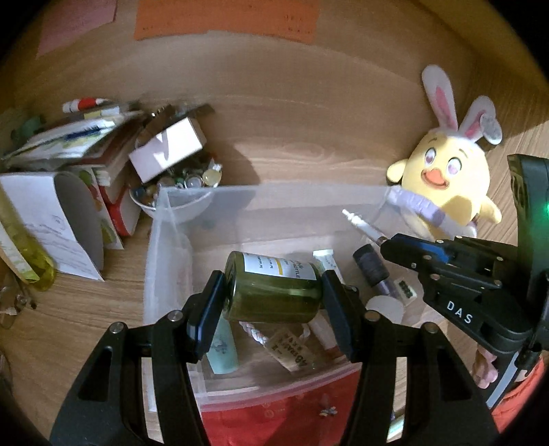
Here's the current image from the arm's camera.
**Question:** Next: the green bottle at (271, 292) or pixel (228, 107), which is closer to the camera?
**Answer:** The green bottle at (271, 292).

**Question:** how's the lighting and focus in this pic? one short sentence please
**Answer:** it's well lit and mostly sharp, with a wide-angle look that bends things near the edges.

**Question:** i need the depth for pixel (291, 155)
**Answer:** The depth is 0.288 metres.

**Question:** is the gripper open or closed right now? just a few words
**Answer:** closed around an object

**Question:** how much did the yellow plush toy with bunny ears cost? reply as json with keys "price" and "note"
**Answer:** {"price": null, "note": "can't tell the price from the photo"}

